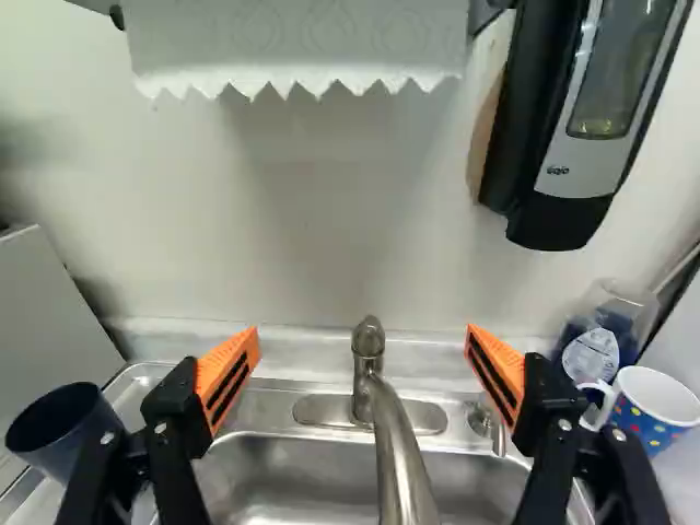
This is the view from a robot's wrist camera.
* **the surface at (284, 172) camera range:** 14.3in
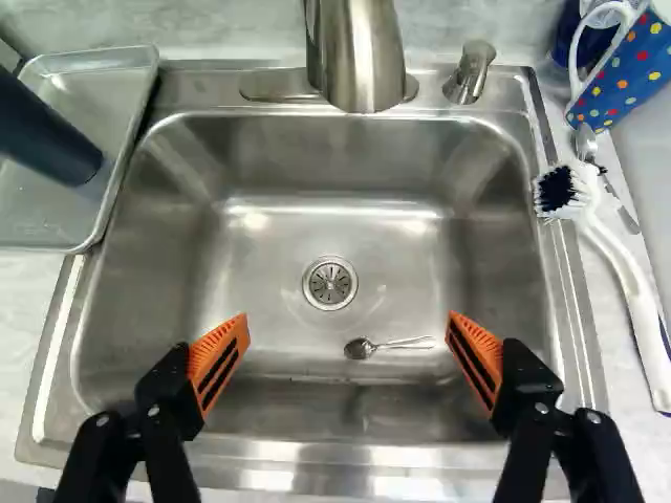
* **the surface at (107, 73) camera range:** 15.1in
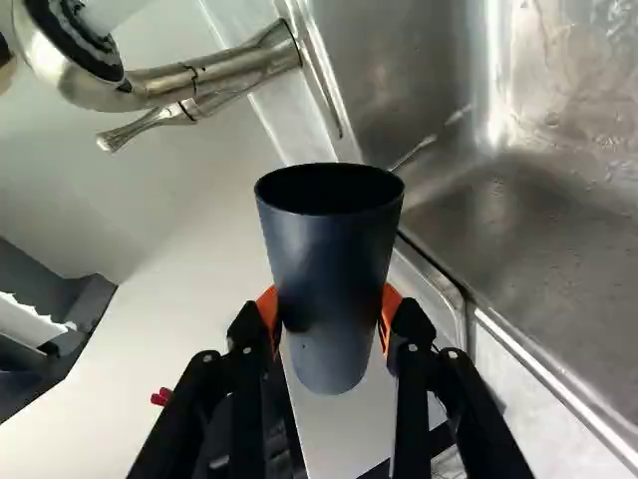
* **the surface at (436, 123) camera range:** 13.8in
